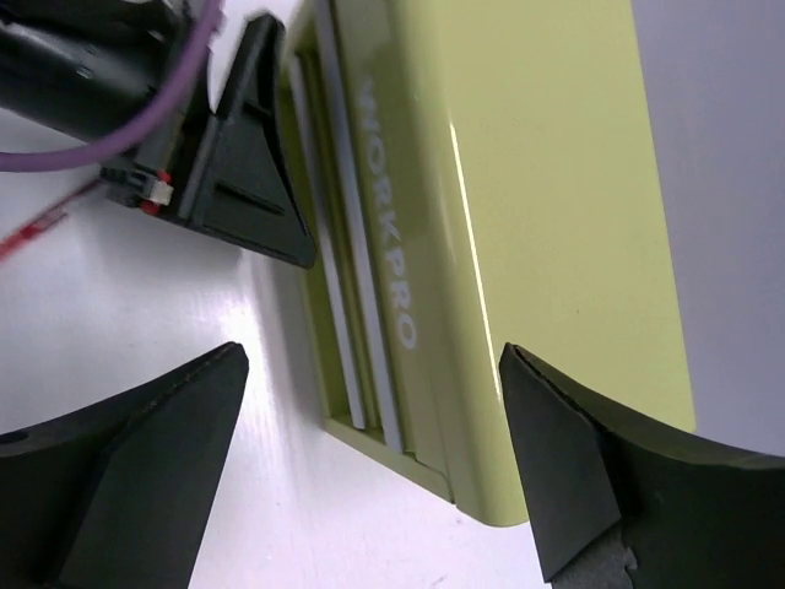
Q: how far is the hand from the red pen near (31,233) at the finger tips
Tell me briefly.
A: I'd put it at 264mm.
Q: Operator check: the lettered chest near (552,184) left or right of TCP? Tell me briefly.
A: I'd say right.
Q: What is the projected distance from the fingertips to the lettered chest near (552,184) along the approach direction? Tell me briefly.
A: Approximately 95mm.
